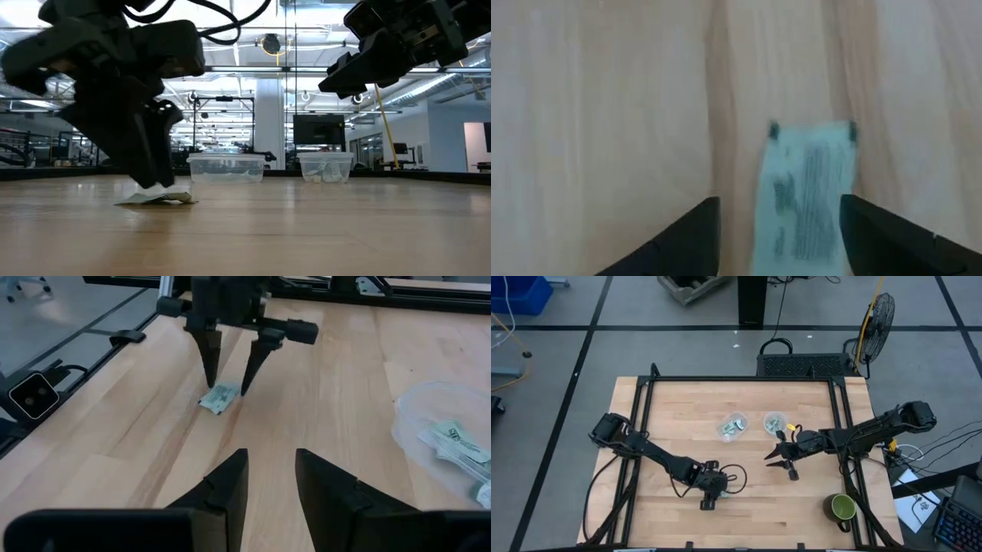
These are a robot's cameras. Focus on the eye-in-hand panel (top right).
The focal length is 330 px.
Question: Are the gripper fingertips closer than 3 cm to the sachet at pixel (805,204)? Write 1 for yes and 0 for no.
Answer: 1

